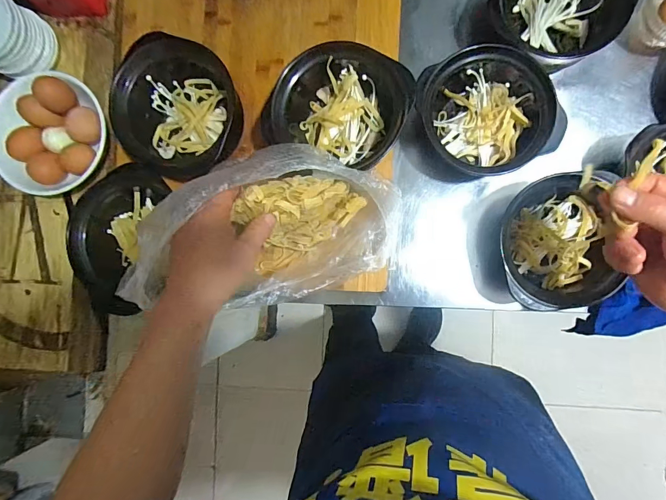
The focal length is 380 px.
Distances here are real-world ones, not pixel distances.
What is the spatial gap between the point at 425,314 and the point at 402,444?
994 millimetres

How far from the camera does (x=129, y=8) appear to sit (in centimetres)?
63.7

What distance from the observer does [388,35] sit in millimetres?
557

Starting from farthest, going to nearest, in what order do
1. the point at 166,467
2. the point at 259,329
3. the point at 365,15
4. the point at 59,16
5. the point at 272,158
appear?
1. the point at 259,329
2. the point at 59,16
3. the point at 365,15
4. the point at 272,158
5. the point at 166,467

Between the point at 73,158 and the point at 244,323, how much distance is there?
0.782 metres

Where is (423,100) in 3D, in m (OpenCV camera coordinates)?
(0.122, -0.198, 0.498)

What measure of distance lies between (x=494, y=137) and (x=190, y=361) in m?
0.478

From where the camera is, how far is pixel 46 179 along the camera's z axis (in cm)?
60.1

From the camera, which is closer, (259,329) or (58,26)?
(58,26)

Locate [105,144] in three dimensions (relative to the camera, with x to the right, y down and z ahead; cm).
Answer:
(-32.8, -15.3, 59.6)

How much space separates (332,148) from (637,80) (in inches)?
17.91

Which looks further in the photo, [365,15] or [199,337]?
[365,15]

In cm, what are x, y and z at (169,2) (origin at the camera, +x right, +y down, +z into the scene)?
(-25.1, -38.4, 62.4)

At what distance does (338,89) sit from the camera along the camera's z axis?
52.7 cm

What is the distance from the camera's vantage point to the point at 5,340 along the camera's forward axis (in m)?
0.675

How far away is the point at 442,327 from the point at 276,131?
3.257 ft

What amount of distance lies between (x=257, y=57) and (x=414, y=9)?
258 millimetres

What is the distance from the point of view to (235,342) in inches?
49.17

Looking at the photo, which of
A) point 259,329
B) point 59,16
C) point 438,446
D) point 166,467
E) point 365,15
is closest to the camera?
point 438,446

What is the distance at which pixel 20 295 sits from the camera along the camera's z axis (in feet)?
2.146

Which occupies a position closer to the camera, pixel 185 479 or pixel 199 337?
pixel 199 337

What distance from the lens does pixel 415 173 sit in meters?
0.565

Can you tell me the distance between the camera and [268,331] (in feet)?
4.441
